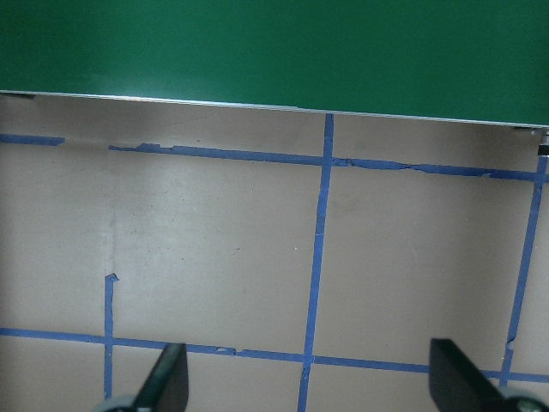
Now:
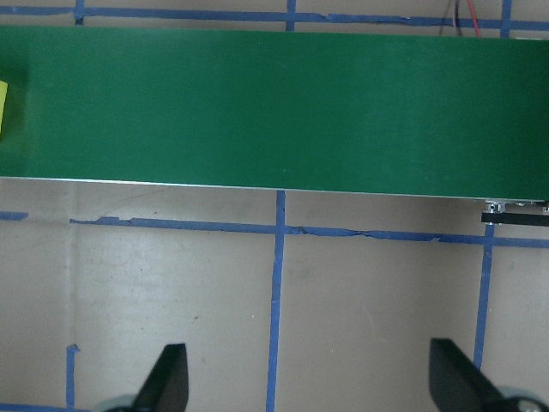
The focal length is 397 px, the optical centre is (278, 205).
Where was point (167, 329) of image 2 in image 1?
[208, 260]
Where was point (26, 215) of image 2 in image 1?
[62, 140]
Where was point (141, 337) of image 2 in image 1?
[182, 268]
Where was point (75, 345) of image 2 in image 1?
[114, 274]
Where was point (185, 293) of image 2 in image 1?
[227, 224]
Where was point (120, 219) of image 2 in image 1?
[161, 146]
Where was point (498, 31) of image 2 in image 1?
out of view
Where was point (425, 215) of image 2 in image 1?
[478, 149]
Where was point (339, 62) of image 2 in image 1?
out of view
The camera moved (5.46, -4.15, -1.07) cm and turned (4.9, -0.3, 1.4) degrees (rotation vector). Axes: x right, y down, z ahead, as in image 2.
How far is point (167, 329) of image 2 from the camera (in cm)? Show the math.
In image 1: (208, 260)
Lens distortion: small
Corrected for the turn = (208, 260) rotated by (-4.9, 0.3, -1.4) degrees = (211, 297)
Disparity in x = 211 - 167 = 44 px
Pixels from centre = 211 - 278 = -67 px
Depth = (focal length * move right - pixels from centre * move ahead) / disparity = (397 * 5.46 - (-67) * (-1.07)) / 44 = (2167.62 - 71.69) / 44 = 2095.93 / 44 = 47.6 cm
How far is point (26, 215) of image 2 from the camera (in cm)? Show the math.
In image 1: (62, 140)
Lens distortion: small
Corrected for the turn = (62, 140) rotated by (-4.9, 0.3, -1.4) degrees = (66, 180)
Disparity in x = 66 - 26 = 40 px
Pixels from centre = 66 - 278 = -212 px
Depth = (focal length * move right - pixels from centre * move ahead) / disparity = (397 * 5.46 - (-212) * (-1.07)) / 40 = (2167.62 - 226.84) / 40 = 1940.78 / 40 = 48.5 cm
